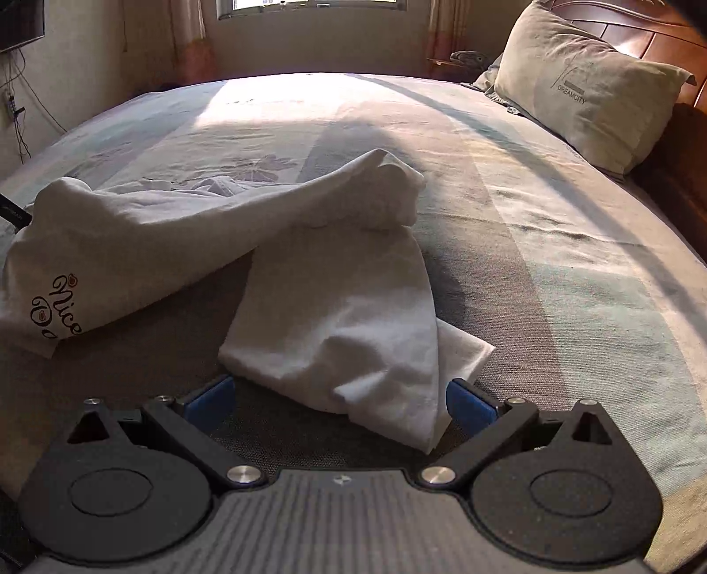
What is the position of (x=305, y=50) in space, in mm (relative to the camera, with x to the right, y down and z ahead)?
(-274, -1838, 1862)

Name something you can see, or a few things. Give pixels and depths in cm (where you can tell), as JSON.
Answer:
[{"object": "pillow", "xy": [587, 92], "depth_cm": 46.3}, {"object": "white T-shirt", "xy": [345, 309], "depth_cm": 21.3}, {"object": "window", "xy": [309, 4]}, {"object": "wooden headboard", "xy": [641, 40]}, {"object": "patterned bed sheet", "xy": [552, 247], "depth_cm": 29.7}]

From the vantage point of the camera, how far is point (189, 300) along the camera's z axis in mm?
239

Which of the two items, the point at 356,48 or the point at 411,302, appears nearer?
the point at 411,302

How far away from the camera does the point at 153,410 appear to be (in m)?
0.077

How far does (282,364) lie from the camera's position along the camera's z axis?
0.187m

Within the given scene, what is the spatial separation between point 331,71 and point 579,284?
2.404m

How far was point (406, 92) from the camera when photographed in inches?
33.57

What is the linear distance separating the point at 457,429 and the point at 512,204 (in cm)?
30.3

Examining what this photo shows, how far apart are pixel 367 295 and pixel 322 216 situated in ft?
0.263

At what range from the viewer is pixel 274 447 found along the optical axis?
0.549ft

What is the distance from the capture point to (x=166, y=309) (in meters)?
0.233

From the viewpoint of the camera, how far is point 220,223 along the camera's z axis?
0.703 ft

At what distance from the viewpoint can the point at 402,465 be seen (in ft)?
0.527

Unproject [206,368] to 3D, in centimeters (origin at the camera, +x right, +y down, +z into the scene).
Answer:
(-9.0, 4.3, 20.1)

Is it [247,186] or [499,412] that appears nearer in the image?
[499,412]

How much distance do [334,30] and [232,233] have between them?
243.8 centimetres

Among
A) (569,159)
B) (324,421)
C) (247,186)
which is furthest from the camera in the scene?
(569,159)
